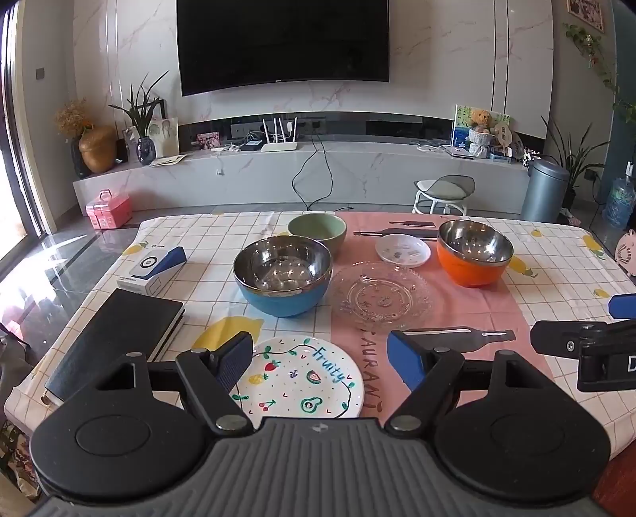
I'm trying to figure out if pixel x=75, y=372 or pixel x=528, y=136 is closer to the camera. Which? Answer in a sentence.
Comparing pixel x=75, y=372 and pixel x=528, y=136, the smaller distance from the camera belongs to pixel x=75, y=372.
Depth of pixel x=324, y=234 from the viewer? Answer in a sentence.
The range from the camera to pixel x=324, y=234 is 0.52 m.
Let me check the distance from pixel x=500, y=132 to pixel x=441, y=41. Answer in a sentence.
The Euclidean distance from pixel x=500, y=132 to pixel x=441, y=41 measures 0.65 m.
Where along the depth axis is pixel x=500, y=132, counting from the camera? Answer in a sentence.
In this image, the depth of pixel x=500, y=132 is roughly 1.43 m.
